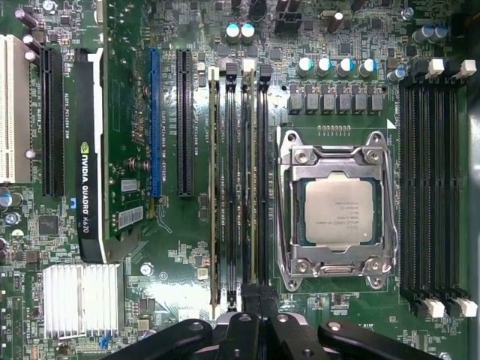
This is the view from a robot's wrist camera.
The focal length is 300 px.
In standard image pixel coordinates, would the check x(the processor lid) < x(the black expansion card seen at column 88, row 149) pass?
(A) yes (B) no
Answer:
(B) no
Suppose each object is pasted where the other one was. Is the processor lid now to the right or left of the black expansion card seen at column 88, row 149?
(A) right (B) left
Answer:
(B) left
